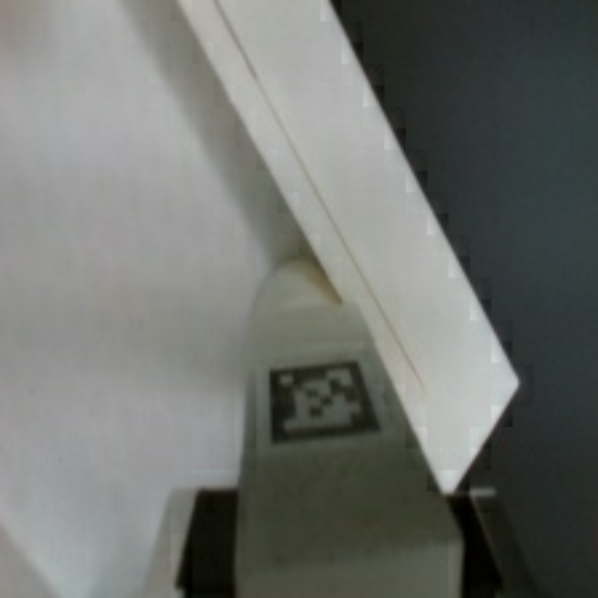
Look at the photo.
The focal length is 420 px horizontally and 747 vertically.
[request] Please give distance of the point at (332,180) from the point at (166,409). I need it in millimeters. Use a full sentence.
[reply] The segment joining the point at (332,180) and the point at (166,409) has a length of 75 millimeters.
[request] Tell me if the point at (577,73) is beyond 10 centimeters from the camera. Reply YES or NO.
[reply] YES
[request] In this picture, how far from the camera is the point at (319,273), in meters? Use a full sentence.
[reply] The camera is separated from the point at (319,273) by 0.128 meters.
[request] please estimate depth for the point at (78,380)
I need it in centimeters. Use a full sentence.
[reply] Along the camera's viewing axis, the point at (78,380) is 14.2 centimeters out.
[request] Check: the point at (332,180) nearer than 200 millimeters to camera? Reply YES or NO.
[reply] YES
